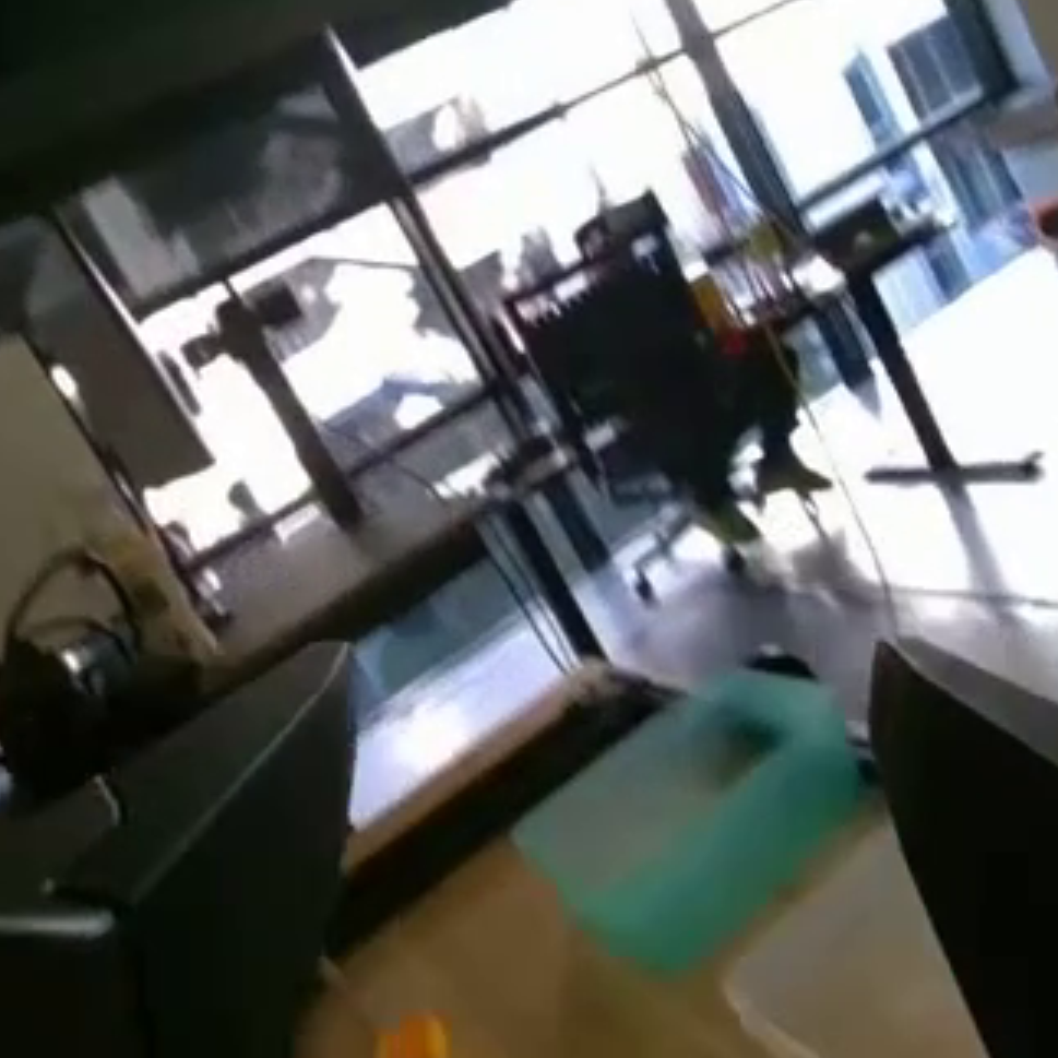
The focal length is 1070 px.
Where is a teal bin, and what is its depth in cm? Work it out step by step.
Location: (669, 859)
Endpoints: (577, 916), (841, 712)
Span in the image = sqrt((841 - 577)**2 + (916 - 712)**2) = 334 px
True span ~ 18.8 cm
Depth = focal length * true span / span in the image = 1070 * 18.8 / 334 = 60.2 cm
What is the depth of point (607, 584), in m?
3.90
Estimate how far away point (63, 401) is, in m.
3.01
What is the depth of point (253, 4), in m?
3.38
